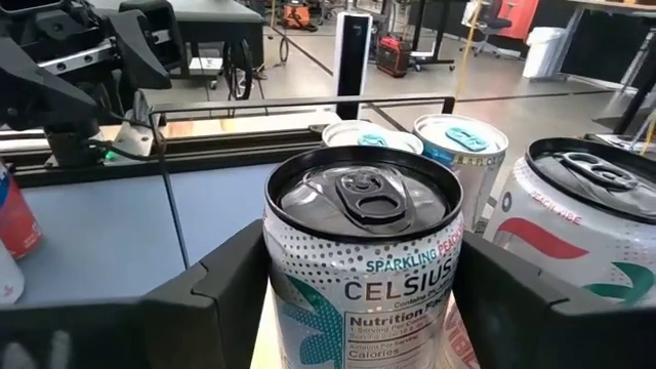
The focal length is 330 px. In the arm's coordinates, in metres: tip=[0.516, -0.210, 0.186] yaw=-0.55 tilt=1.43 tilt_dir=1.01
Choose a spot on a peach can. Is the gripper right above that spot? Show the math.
Peach can: pixel (584, 226)
Where the gripper would land: (364, 242)
Offset right in the image ≈ 0.065 m
Offset up in the image ≈ -0.006 m, ignoring height (the point only appears above the landing spot because of the viewpoint)
Image right, in the arm's axes = (cos(yaw), sin(yaw)) = (cos(-0.55), sin(-0.55)) = (0.853, -0.523)
Image up, in the arm's axes = (-sin(yaw), cos(yaw)) = (0.523, 0.853)
Move = offset right × image right + offset up × image up = 0.065 × (0.853, -0.523) + (-0.006) × (0.523, 0.853) = (0.052, -0.039) m
Target = tip + move = (0.516, -0.210) + (0.052, -0.039) = (0.568, -0.249) m
Distance to move = √(0.052² + (-0.039)²) = 0.065 m
Lined up (within 0.02 m)? 0.065 ≥ 0.02, so no
